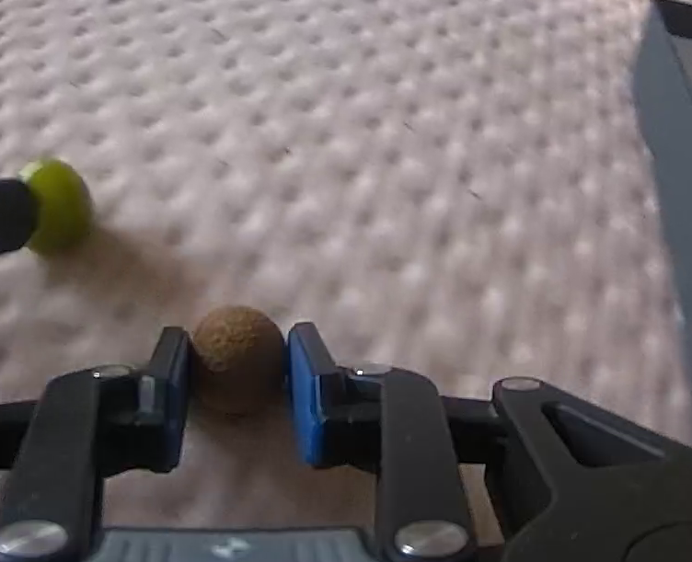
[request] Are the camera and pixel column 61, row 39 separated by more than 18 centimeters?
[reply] yep
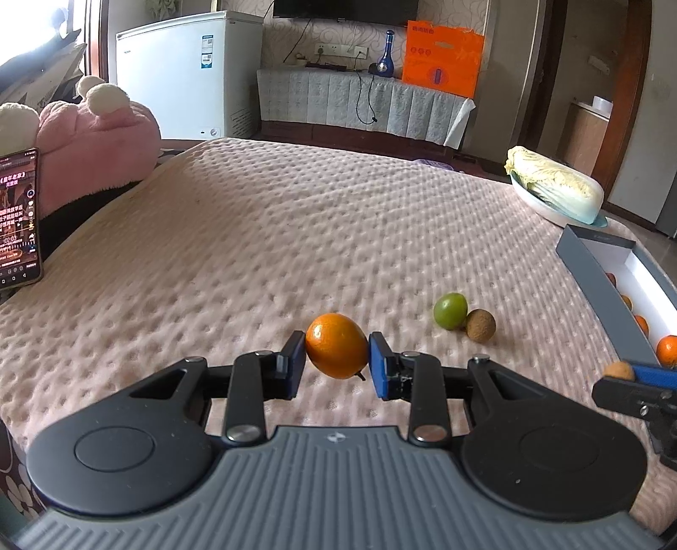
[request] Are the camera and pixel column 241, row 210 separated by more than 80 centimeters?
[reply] nope
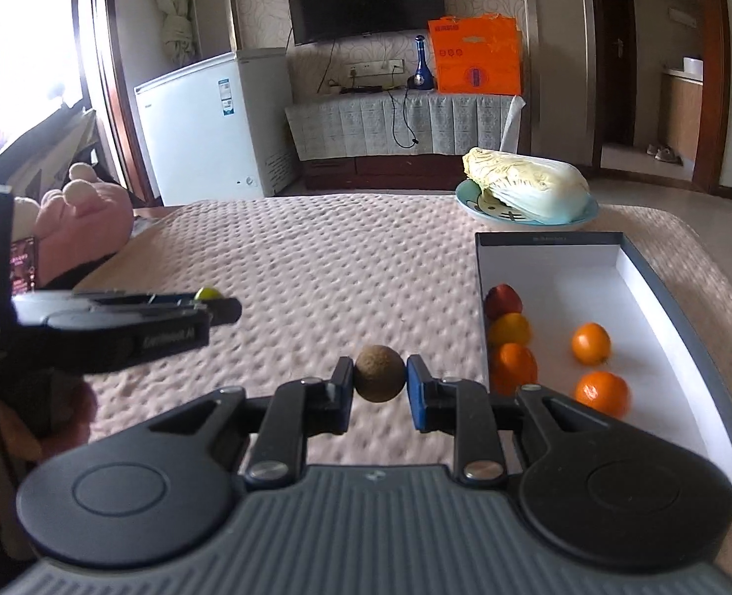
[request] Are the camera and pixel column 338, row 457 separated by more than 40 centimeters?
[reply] nope
